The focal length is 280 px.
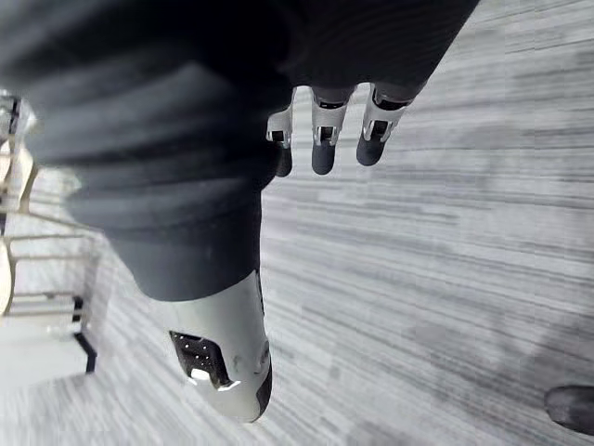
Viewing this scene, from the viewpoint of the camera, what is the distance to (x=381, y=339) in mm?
652

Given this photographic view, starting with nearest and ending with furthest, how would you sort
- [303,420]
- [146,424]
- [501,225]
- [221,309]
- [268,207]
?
[221,309] → [501,225] → [303,420] → [268,207] → [146,424]

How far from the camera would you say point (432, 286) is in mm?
600

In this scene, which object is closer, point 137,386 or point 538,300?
point 538,300

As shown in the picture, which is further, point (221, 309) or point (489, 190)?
point (489, 190)

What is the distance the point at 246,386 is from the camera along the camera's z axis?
0.266ft

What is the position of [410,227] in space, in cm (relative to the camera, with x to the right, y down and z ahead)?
(27.8, -1.3, 64.2)

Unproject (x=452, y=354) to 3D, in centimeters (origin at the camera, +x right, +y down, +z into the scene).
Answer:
(32.7, 24.4, 56.0)

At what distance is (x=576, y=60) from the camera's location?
0.487 meters

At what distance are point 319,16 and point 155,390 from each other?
1513mm

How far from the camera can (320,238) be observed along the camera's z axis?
0.797 metres

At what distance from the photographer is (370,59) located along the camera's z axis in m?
0.065

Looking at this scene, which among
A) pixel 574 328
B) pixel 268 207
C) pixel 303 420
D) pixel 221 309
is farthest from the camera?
pixel 268 207

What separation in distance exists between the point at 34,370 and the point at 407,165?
1877mm

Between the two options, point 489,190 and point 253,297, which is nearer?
point 253,297

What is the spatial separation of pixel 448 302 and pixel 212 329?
625 millimetres

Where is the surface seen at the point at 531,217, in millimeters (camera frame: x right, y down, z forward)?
(444, -27, 511)

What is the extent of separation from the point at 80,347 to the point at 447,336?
73.34 inches

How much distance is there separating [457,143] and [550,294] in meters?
0.336

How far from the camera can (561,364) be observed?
457 millimetres

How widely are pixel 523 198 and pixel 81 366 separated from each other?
6.498ft

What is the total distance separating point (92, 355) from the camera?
161.9 cm

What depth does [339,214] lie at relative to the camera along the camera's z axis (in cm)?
76.9
